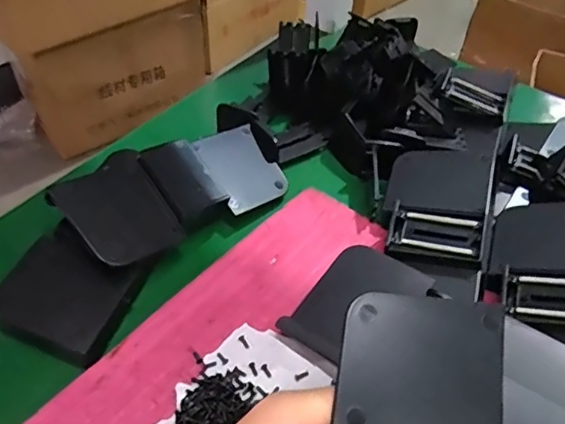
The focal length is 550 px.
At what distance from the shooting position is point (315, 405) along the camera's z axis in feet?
0.728

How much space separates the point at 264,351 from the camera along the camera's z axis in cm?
32.5

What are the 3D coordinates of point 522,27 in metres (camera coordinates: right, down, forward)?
(0.603, -0.464, 1.373)

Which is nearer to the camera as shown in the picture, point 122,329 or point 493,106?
point 122,329

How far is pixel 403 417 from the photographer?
0.226m

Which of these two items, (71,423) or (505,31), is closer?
(71,423)

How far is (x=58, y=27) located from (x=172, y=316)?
109.9 centimetres

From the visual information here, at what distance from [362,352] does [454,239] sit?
0.149 metres

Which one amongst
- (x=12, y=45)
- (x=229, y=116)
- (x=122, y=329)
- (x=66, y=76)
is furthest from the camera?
(x=66, y=76)

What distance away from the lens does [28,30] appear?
1.225 metres

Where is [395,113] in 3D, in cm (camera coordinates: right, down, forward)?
(8.8, -7.7, 42.7)

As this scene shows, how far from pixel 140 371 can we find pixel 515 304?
22.4 cm

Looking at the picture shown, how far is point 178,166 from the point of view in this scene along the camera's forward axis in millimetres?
391

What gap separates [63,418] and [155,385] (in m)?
0.051

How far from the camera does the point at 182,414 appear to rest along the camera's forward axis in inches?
11.49

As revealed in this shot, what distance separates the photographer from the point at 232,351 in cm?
32.4

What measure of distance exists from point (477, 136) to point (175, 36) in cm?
123.9

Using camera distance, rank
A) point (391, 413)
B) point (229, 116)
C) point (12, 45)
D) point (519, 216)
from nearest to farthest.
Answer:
point (391, 413) < point (519, 216) < point (229, 116) < point (12, 45)

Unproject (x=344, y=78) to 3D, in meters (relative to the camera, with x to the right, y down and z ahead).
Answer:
(0.054, -0.116, 0.475)

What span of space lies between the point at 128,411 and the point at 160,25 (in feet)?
4.328

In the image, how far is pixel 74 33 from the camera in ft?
4.188

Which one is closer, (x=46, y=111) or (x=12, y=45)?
(x=12, y=45)
